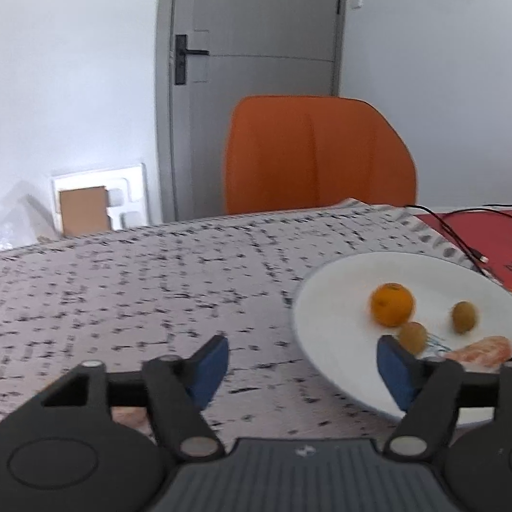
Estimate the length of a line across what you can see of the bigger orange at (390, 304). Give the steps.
True size ≈ 3.7 cm
Endpoints: (372, 314), (411, 294)
Size in the image = √((411 - 372)² + (314 - 294)²) = 44 px
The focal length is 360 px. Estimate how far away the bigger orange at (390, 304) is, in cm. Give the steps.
Distance from the camera = focal length × true size / size in the image = 360 × 3.7 / 44 = 30.3 cm
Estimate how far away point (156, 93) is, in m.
1.324
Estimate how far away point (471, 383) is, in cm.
8.4
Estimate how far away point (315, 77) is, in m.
1.561
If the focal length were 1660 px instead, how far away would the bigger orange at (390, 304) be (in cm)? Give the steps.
Distance from the camera = focal length × true size / size in the image = 1660 × 3.7 / 44 = 139.6 cm
